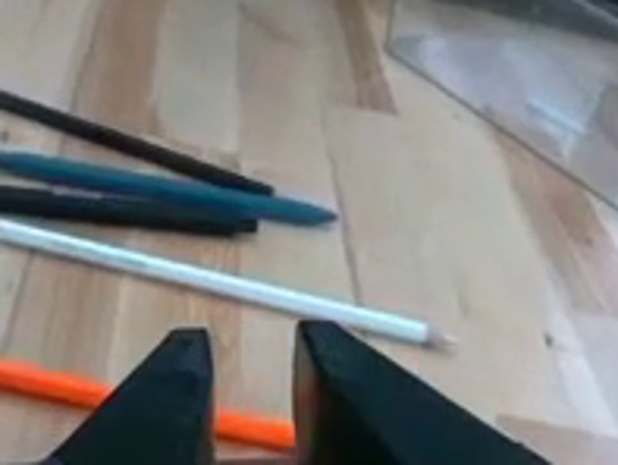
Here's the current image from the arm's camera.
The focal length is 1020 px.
how far away is the point at (362, 450) from the camera in this shot
In m, please.
Answer: 0.083
If you measured from the camera, would the point at (566, 337) or the point at (525, 89) be closer?
Answer: point at (566, 337)
does the point at (531, 397) sit further than 0.21 m away from the lens
Answer: Yep.
From where this photo was taken, how far away is the point at (352, 413), in m?
Answer: 0.085
